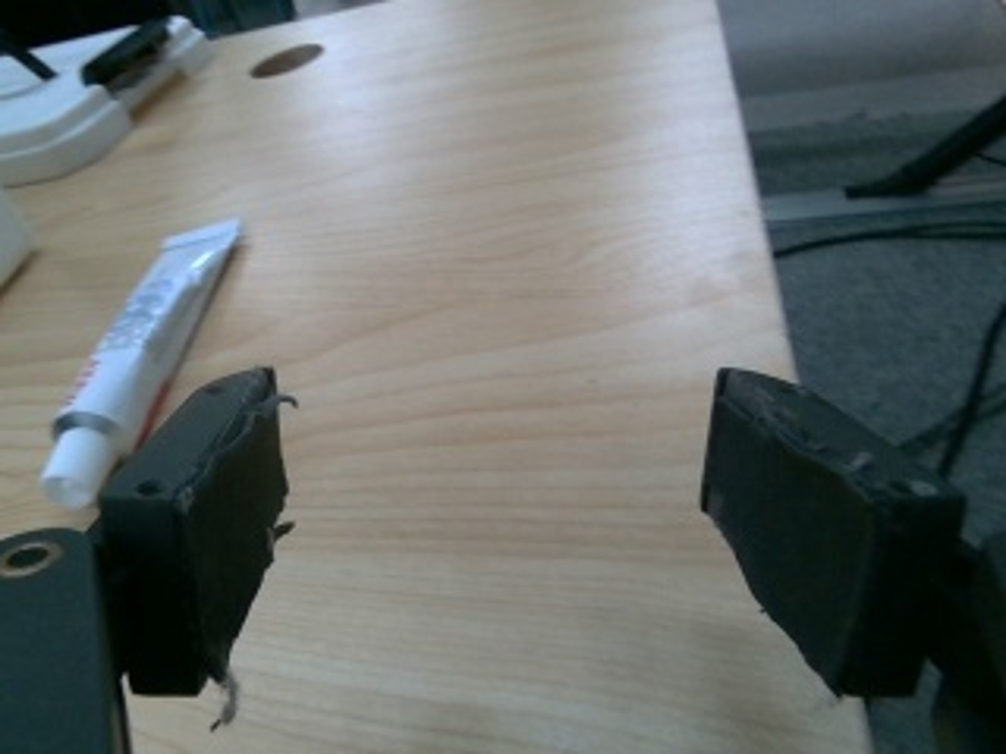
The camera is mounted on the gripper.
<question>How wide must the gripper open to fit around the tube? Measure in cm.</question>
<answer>2.2cm</answer>
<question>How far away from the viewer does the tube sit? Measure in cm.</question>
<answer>20.2cm</answer>
